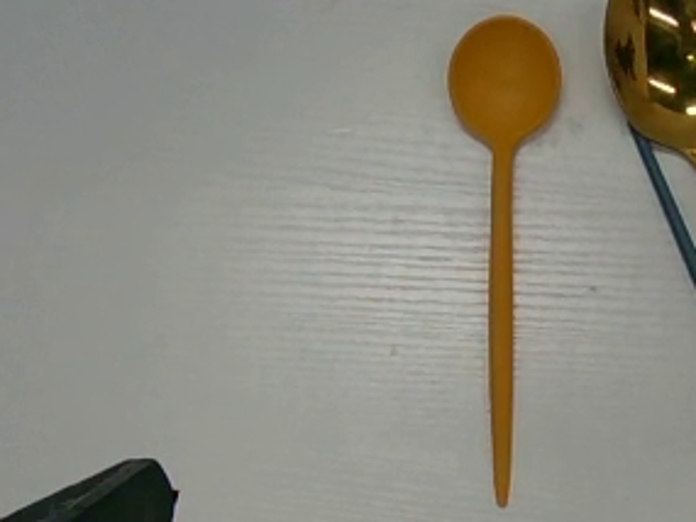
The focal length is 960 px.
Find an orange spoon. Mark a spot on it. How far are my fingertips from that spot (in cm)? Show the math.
Where the fingertips would meet: at (448, 485), depth ≈ 14.9 cm
Orange spoon: at (501, 240), depth ≈ 34.6 cm
Ahead = object depth − fingertip depth = 34.6 − 14.9 = 19.7 cm
Right of the fingertips ≈ 1.2 cm
Down from the fingertips ≈ -6.6 cm
Total distance = √(ahead² + right² + down²) = √(19.7² + 1.2² + (-6.6)²) = 20.8 cm
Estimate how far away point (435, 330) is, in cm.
34.5
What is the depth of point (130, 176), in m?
0.363
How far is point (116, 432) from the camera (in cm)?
34.6
